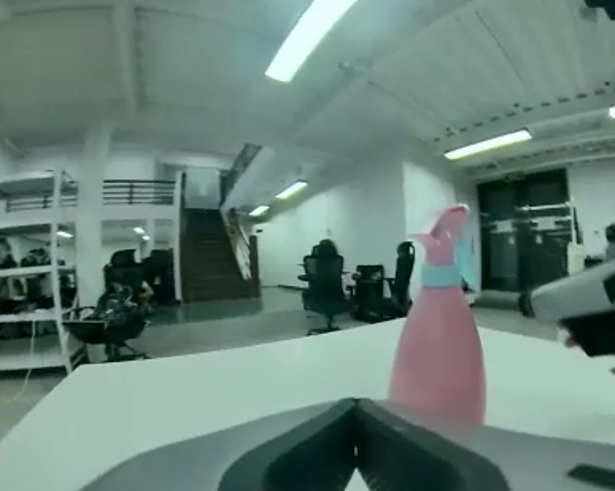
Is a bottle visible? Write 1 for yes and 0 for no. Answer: 1
